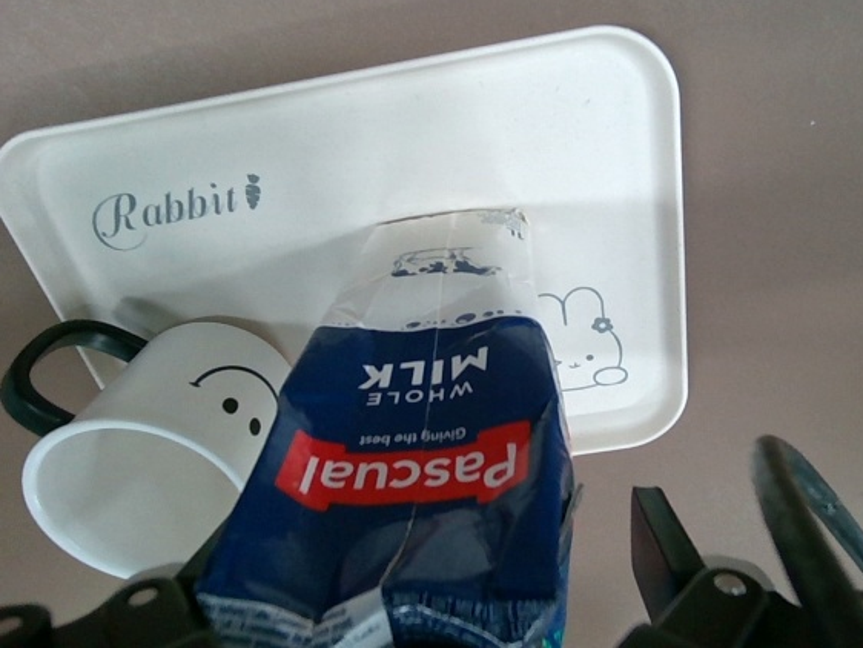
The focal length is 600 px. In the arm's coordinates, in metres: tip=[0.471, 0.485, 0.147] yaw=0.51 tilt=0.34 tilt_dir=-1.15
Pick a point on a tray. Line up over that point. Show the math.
Tray: pixel (226, 206)
Spot straight below the gripper: (477, 272)
Error right in the image ≈ -0.116 m
Error up in the image ≈ 0.037 m
Image right, in the arm's axes = (cos(yaw), sin(yaw)) = (cos(0.51), sin(0.51)) = (0.873, 0.488)
Image up, in the arm's axes = (-sin(yaw), cos(yaw)) = (-0.488, 0.873)
Move = error right × image right + error up × image up = -0.116 × (0.873, 0.488) + 0.037 × (-0.488, 0.873) = (-0.119, -0.024) m
New position = tip + move = (0.471, 0.485) + (-0.119, -0.024) = (0.352, 0.461) m
Distance to move = √((-0.119)² + (-0.024)²) = 0.121 m
Lined up before the move (within 0.02 m)? 0.121 ≥ 0.02, so no
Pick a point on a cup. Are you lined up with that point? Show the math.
Cup: pixel (131, 479)
Spot straight below the gripper: (477, 272)
Error right in the image ≈ -0.166 m
Error up in the image ≈ -0.082 m
Image right, in the arm's axes = (cos(yaw), sin(yaw)) = (cos(0.51), sin(0.51)) = (0.873, 0.488)
Image up, in the arm's axes = (-sin(yaw), cos(yaw)) = (-0.488, 0.873)
Move = error right × image right + error up × image up = -0.166 × (0.873, 0.488) + (-0.082) × (-0.488, 0.873) = (-0.105, -0.153) m
New position = tip + move = (0.471, 0.485) + (-0.105, -0.153) = (0.366, 0.332) m
Distance to move = √((-0.105)² + (-0.153)²) = 0.186 m
Lined up (within 0.02 m)? 0.186 ≥ 0.02, so no
